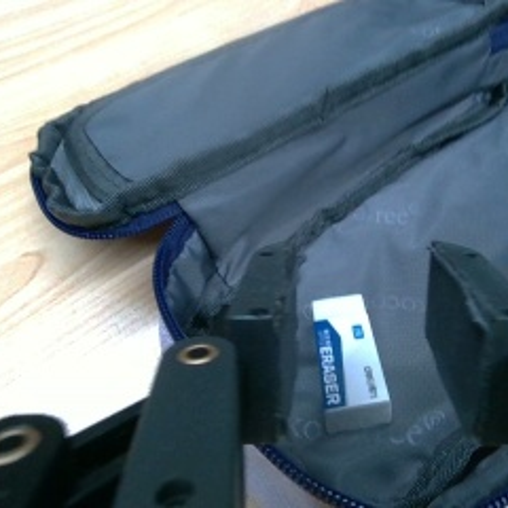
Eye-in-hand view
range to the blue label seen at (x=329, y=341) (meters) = 0.141
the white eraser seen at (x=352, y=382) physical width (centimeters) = 1.7
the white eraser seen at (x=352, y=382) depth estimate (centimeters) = 13.1
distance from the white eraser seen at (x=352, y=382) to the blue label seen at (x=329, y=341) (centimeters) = 1.5
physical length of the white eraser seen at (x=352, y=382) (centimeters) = 4.1
